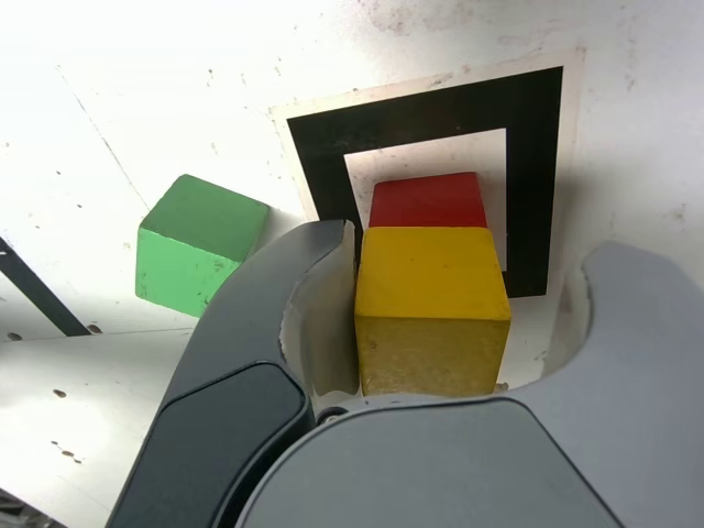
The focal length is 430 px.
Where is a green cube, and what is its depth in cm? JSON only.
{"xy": [201, 230], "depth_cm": 16.4}
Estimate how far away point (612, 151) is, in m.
0.158
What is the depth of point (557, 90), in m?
0.146
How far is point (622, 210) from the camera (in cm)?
17.3
